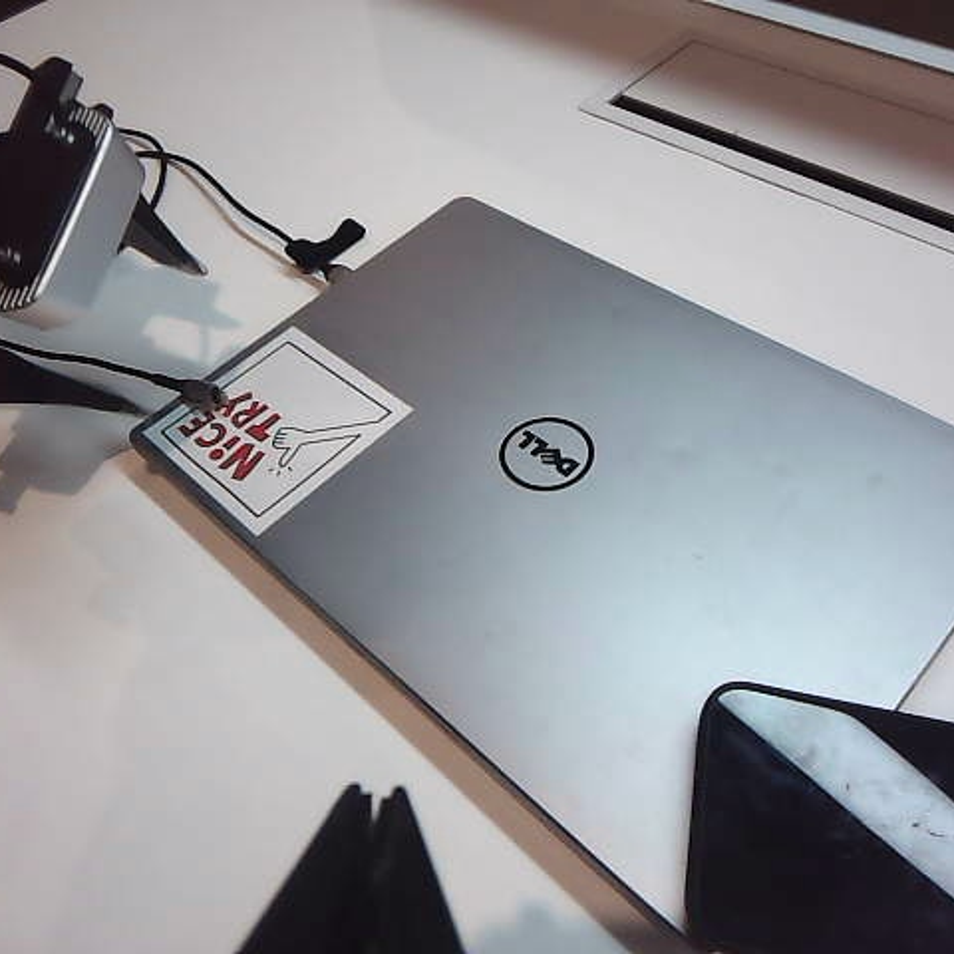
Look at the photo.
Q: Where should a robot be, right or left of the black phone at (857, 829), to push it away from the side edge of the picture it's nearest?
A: right
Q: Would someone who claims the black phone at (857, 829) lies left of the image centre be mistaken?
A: yes
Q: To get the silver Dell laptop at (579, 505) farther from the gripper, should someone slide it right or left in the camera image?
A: right
